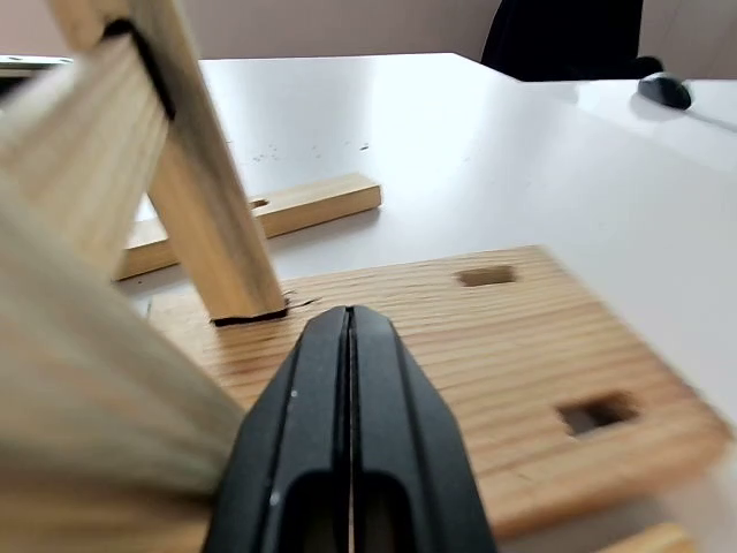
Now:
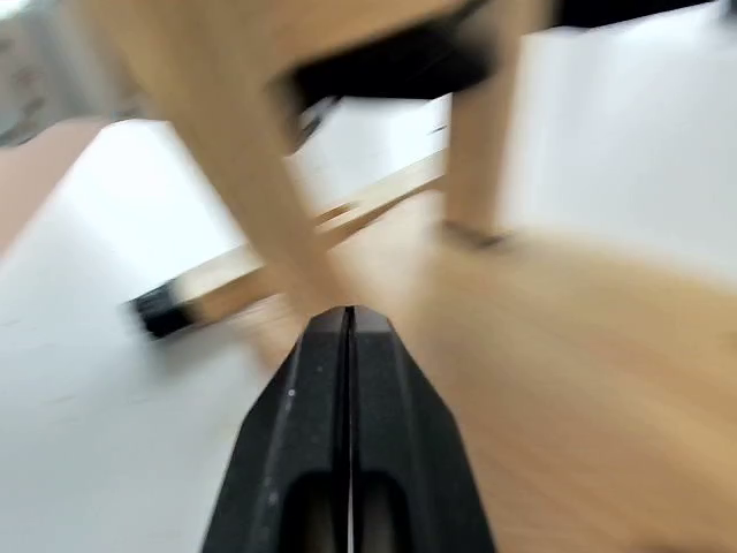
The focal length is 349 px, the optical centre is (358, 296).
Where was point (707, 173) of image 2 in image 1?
[593, 225]
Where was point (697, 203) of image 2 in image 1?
[572, 249]
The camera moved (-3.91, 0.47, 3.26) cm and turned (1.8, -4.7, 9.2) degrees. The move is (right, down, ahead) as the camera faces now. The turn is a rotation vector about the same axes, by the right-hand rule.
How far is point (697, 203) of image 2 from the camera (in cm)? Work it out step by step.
Same point in image 1: (572, 249)
Lens distortion: small
Corrected for the turn = (572, 249) rotated by (-1.8, 4.7, -9.2) degrees = (602, 220)
Disparity in x = 602 − 697 = -95 px
Pixels from centre = 602 − 358 = 244 px
Depth = (focal length × move right − pixels from centre × move ahead) ÷ disparity = (349 × (-3.91) − 244 × 3.26) ÷ (-95) = (-1364.59 − 795.44) ÷ (-95) = -2160.03 ÷ (-95) = 22.7 cm
